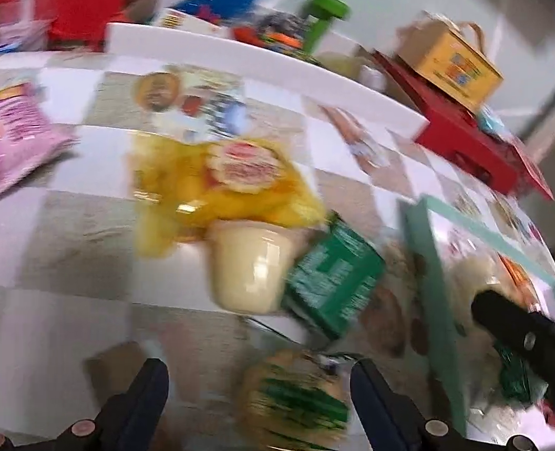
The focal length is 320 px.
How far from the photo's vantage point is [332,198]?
24.9 cm

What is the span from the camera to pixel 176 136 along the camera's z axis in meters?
0.222

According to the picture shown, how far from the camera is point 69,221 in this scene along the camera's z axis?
149 millimetres

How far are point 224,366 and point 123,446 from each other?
0.083m

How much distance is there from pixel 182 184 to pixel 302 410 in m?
0.115

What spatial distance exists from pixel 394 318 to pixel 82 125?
0.254 m

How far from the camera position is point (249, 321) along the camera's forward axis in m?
0.157

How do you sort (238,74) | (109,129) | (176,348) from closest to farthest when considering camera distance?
(176,348) → (109,129) → (238,74)

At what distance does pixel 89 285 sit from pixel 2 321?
0.157ft

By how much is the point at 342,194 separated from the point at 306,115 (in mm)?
93

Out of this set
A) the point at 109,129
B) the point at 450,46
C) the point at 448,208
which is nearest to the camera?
the point at 109,129

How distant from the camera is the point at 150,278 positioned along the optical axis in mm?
149

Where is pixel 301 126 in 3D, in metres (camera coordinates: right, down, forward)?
(0.022, -0.090, 0.285)

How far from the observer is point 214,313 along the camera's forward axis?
152 millimetres

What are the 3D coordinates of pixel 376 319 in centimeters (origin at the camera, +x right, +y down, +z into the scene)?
(6.3, 5.7, 19.1)

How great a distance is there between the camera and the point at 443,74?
55.3 cm

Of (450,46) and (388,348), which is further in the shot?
(450,46)

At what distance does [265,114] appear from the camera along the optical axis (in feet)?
0.896

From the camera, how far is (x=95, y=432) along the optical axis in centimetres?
5.7

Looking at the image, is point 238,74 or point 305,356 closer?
point 305,356

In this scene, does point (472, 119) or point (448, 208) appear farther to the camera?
point (472, 119)

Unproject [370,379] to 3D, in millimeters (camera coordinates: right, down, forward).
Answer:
(29, 45, 87)

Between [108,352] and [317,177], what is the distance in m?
0.197
